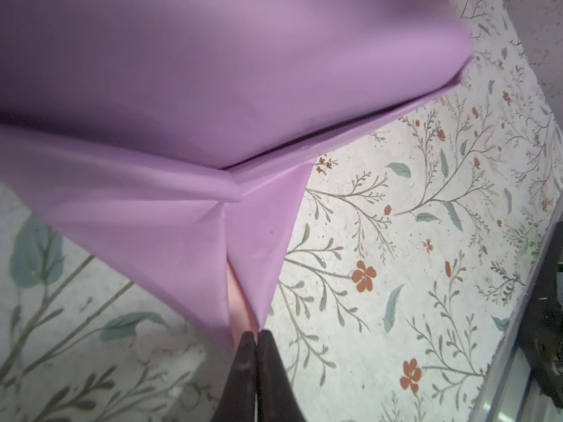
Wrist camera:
What's the z-distance of the surface at column 416, row 78 from the camera?

I'd estimate 6.9 centimeters.

Report the depth value at the surface at column 122, row 345.

Maybe 8.1 centimeters.

Looking at this photo, what's the depth of the surface at column 460, row 130?

Somewhere near 24.1 centimeters.

Distance of the surface at column 282, row 217 from the lens?

Close to 12.4 centimeters.

Please report the distance between the lens and the surface at column 417, row 372.

Approximately 15.5 centimeters.

Where along the depth axis is the surface at column 36, row 354, counting from the camera?

6.9 centimeters from the camera.

I'm checking: the surface at column 256, row 399 further than 10 centimeters from the camera? (Y/N)

N

